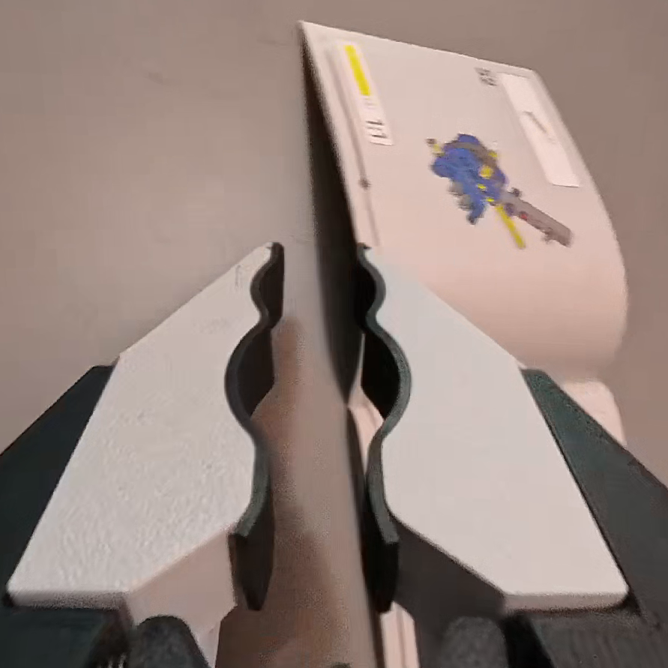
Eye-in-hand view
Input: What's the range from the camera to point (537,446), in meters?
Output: The camera is 0.082 m from point (537,446).
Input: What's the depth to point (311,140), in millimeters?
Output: 191 mm from the camera.
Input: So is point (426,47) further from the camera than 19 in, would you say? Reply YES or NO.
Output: NO
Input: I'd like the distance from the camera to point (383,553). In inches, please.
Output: Roughly 3.0 in.
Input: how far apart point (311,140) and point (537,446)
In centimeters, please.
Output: About 13.8 cm.
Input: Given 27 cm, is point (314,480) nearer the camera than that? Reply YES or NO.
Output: YES
